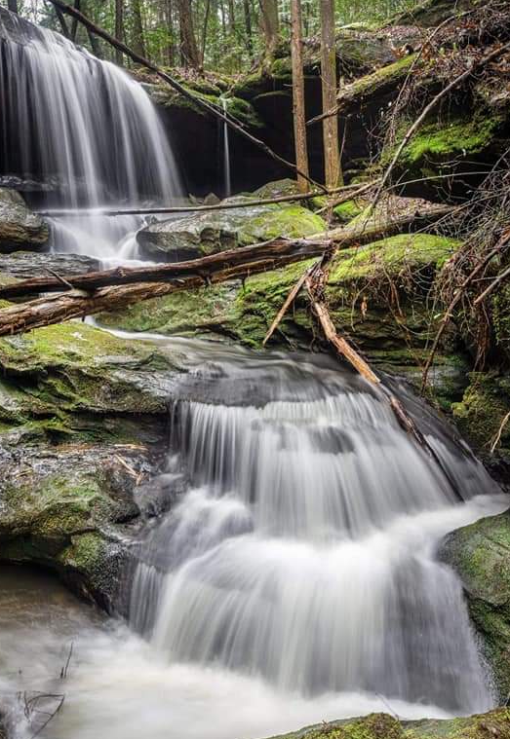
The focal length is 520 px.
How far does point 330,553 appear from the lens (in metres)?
4.10

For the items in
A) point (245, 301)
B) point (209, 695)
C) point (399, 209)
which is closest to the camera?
point (209, 695)

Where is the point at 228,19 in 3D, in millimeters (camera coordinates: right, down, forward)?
(-1347, -17656, 26141)

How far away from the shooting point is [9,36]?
11.2 metres

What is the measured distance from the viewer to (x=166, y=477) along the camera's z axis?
4.79 meters

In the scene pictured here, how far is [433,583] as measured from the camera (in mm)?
3553

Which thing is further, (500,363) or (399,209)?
(399,209)

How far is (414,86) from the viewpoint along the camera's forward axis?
4.15 meters

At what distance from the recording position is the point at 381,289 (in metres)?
5.92

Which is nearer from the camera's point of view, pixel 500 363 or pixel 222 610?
pixel 222 610

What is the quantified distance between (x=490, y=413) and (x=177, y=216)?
369 inches

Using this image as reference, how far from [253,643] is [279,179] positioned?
13.2m

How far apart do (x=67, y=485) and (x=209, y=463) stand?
4.28 ft

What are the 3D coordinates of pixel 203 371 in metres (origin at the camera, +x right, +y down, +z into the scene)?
(-0.59, 0.02, 5.81)

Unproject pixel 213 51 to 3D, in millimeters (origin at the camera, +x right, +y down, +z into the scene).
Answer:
(-1863, -14042, 22807)

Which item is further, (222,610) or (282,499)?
(282,499)

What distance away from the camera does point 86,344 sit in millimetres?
5673

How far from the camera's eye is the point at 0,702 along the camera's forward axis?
3.03 meters

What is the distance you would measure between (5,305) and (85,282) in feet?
8.95

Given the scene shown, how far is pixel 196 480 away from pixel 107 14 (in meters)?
26.6

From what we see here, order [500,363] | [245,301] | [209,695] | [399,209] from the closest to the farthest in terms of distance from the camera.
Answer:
[209,695] → [500,363] → [399,209] → [245,301]

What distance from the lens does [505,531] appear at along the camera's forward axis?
3.59 meters

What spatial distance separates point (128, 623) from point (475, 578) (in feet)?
7.98
